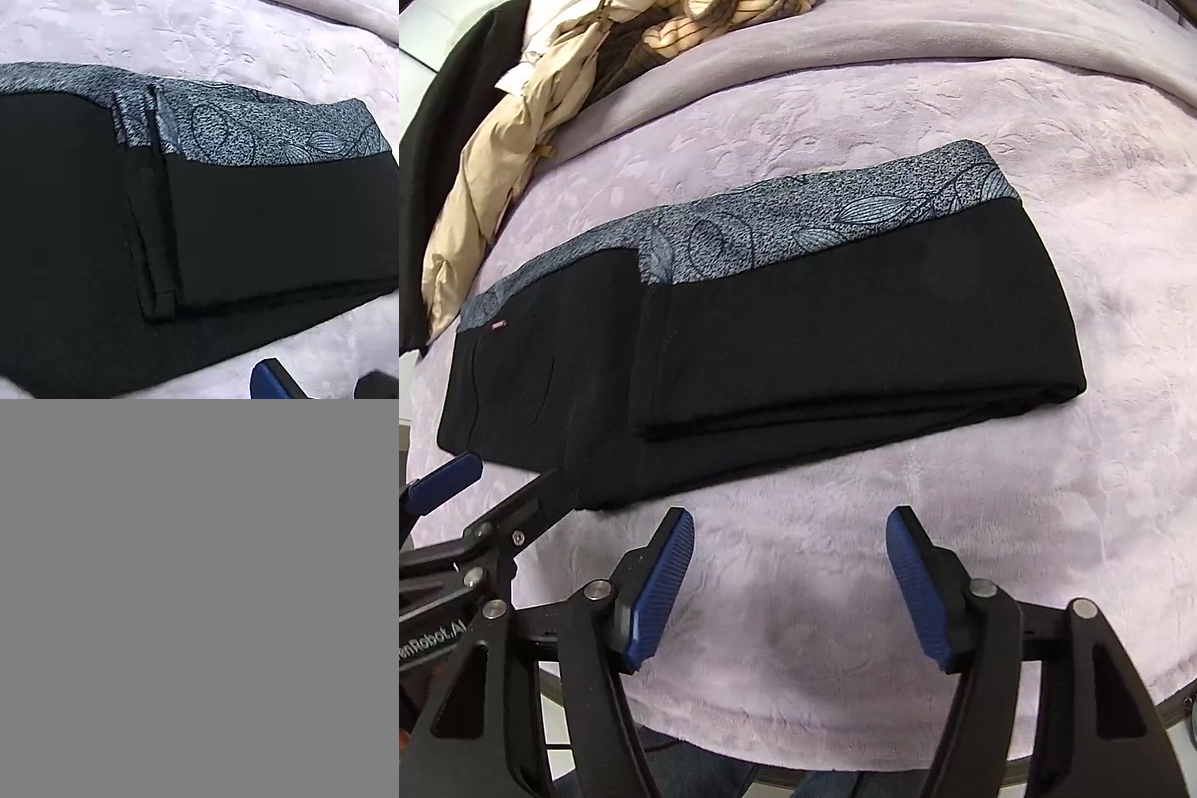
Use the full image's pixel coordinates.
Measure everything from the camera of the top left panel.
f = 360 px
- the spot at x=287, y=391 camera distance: 3.5 in
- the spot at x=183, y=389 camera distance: 7.0 in
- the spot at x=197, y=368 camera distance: 7.2 in
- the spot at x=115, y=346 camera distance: 6.6 in
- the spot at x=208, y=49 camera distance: 11.4 in
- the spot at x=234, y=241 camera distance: 7.9 in
